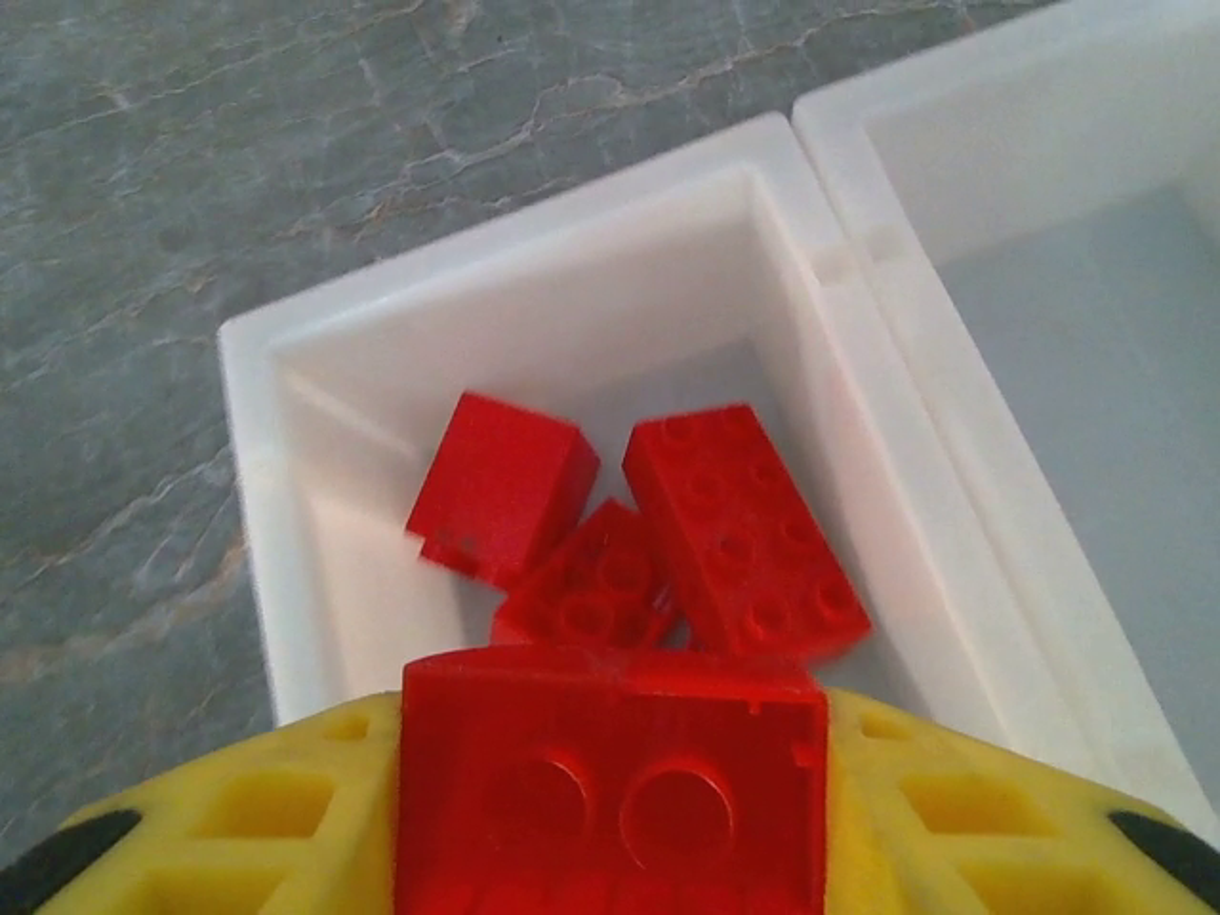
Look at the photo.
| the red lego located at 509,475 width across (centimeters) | 3.8 |
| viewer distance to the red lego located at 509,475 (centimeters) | 17.6 |
